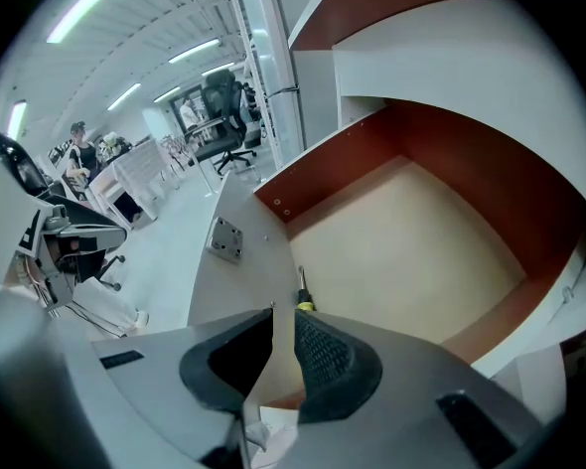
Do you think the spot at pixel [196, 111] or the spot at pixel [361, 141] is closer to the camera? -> the spot at pixel [361, 141]
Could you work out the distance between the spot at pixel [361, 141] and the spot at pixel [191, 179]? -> 2.502 m
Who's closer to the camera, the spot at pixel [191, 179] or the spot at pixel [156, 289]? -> the spot at pixel [156, 289]
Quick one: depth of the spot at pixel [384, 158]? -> 0.243 m
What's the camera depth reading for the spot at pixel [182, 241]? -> 1.024 m
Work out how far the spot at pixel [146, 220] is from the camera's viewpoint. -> 1.401 m
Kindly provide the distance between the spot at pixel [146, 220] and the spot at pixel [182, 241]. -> 1.048 m
